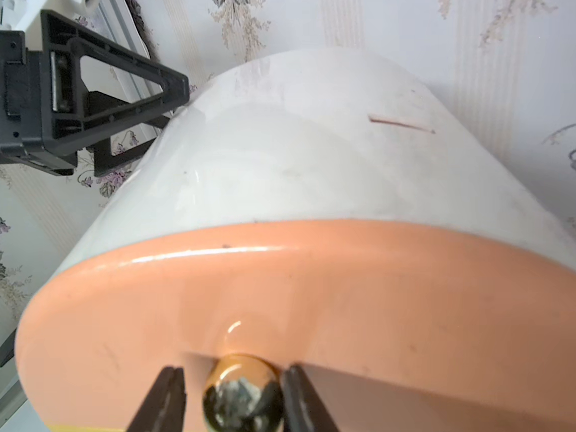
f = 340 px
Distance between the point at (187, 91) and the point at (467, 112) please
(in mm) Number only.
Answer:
245
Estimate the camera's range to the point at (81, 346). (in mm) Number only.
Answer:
100
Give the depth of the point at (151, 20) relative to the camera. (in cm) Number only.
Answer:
45.0
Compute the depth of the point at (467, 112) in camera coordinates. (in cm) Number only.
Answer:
31.8
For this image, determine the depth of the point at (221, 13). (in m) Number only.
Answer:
0.388
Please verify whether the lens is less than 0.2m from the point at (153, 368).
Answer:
yes
